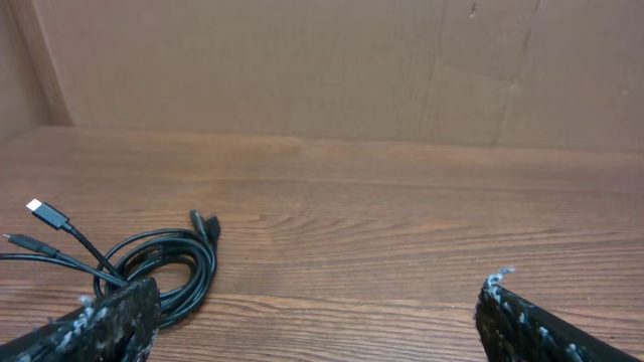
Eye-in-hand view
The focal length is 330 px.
Question: How far from the camera would you say the spot at pixel x=389, y=27 is?
Answer: 52.8 cm.

Question: What distance is the spot at pixel x=156, y=263 from the camera at?
Answer: 31.3 cm.

Question: Which one is more in the foreground, the spot at pixel x=309, y=293 or the spot at pixel x=120, y=166?
Answer: The spot at pixel x=309, y=293.

Question: How far from the camera would you say the spot at pixel x=336, y=274 is?
Answer: 32.1 cm.

Question: Estimate the real-world distance between the spot at pixel x=156, y=263 and the spot at pixel x=120, y=166.
Answer: 25.8 cm.

